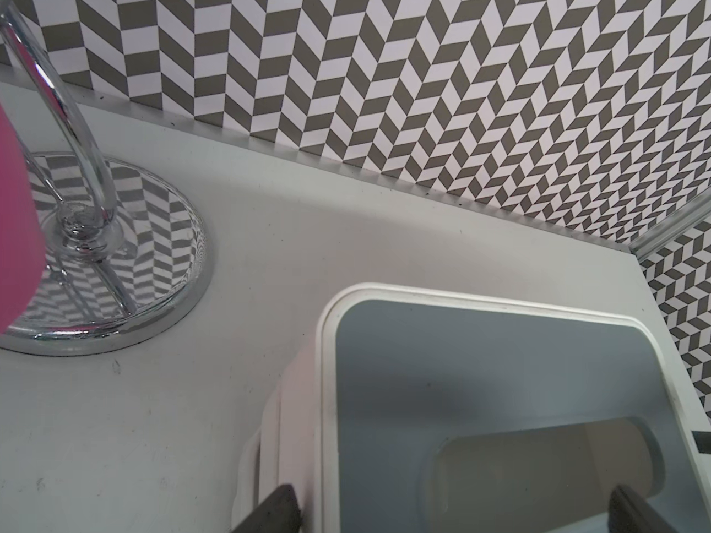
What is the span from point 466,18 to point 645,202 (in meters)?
0.470

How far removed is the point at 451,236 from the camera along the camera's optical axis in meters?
0.476

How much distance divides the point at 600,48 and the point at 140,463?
1.737 feet

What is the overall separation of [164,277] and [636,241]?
78.6 centimetres

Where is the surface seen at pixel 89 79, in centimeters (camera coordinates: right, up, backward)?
(-22.9, 15.5, -39.6)

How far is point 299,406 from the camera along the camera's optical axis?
0.402ft

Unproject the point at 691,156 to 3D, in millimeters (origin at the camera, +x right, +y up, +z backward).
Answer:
(517, 162, -483)

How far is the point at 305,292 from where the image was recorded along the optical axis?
0.370m

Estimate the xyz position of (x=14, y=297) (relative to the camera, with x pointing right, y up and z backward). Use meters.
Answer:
(-0.106, -0.010, -0.145)

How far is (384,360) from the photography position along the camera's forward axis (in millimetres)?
121

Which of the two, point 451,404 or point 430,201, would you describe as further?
point 430,201

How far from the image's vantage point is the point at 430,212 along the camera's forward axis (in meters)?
0.484

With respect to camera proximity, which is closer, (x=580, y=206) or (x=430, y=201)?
(x=430, y=201)

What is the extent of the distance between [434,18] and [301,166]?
0.195 m

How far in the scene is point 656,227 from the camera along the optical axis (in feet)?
2.036

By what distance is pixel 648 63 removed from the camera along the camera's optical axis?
0.372m

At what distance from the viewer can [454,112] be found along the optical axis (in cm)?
42.2

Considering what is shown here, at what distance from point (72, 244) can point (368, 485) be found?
287mm

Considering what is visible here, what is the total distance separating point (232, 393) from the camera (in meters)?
0.301

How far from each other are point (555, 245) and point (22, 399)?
61.2 cm

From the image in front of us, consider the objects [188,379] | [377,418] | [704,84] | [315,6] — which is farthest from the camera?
[704,84]

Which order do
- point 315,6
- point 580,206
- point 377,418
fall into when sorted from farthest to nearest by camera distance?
point 580,206, point 315,6, point 377,418

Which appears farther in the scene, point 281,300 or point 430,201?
point 430,201
